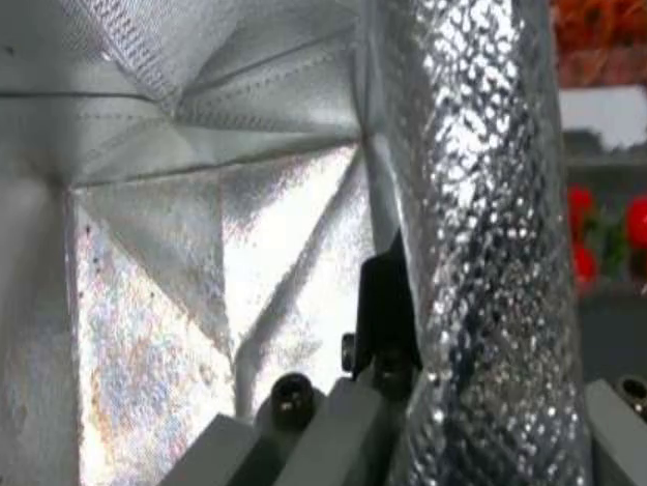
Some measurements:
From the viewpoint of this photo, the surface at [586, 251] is 34 cm away.
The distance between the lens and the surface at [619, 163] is 39 cm.
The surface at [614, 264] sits 33 cm from the camera.
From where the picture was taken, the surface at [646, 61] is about 43 cm away.
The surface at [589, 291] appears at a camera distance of 32 cm.
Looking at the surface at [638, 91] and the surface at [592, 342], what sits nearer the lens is the surface at [592, 342].
